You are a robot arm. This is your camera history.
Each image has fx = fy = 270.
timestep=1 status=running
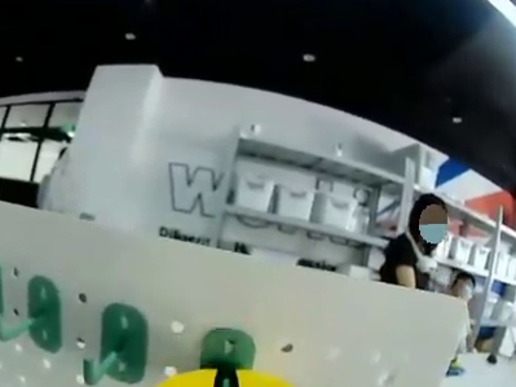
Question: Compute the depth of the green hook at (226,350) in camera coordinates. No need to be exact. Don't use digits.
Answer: Eleven centimetres.

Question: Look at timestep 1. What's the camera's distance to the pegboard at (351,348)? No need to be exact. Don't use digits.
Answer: Eleven centimetres.

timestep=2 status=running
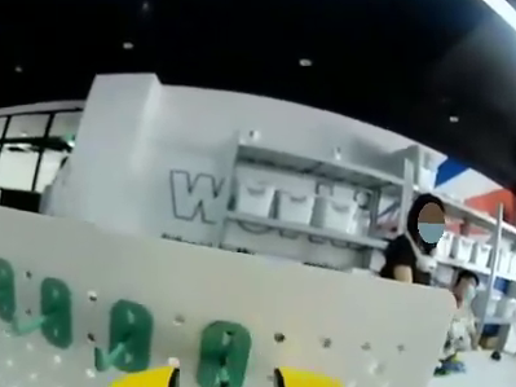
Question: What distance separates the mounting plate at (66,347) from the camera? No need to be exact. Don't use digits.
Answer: Eleven centimetres.

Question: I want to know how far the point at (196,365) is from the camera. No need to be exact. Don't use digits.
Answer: Twelve centimetres.

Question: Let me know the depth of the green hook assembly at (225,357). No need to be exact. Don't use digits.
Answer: Twelve centimetres.

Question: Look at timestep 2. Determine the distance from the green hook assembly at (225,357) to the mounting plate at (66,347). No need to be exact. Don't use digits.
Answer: Ten centimetres.

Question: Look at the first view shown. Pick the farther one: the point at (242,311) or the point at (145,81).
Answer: The point at (145,81).

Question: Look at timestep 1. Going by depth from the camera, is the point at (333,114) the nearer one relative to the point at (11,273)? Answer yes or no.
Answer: No.

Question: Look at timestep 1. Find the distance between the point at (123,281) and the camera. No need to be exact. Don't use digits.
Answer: Eleven centimetres.

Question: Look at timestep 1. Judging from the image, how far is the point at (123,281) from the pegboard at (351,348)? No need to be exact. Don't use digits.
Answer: Twelve centimetres.

